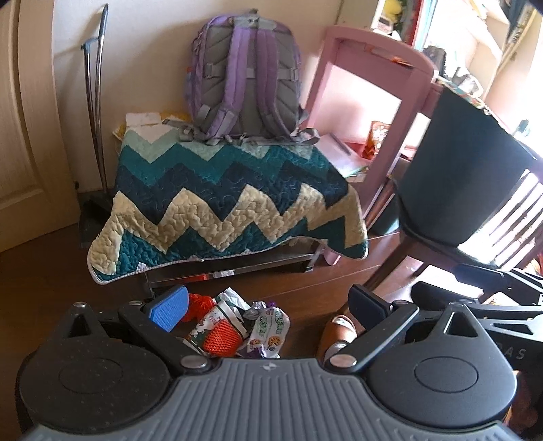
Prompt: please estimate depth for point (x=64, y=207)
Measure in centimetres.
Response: It's about 75.5 cm away.

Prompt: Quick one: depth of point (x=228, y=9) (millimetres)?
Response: 604 mm or so.

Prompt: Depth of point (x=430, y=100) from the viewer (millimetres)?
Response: Maybe 491 mm.

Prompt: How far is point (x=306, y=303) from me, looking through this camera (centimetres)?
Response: Looks like 83.3 cm.

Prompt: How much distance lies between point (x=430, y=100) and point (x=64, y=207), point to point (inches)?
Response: ~49.5 in

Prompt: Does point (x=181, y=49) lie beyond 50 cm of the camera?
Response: Yes

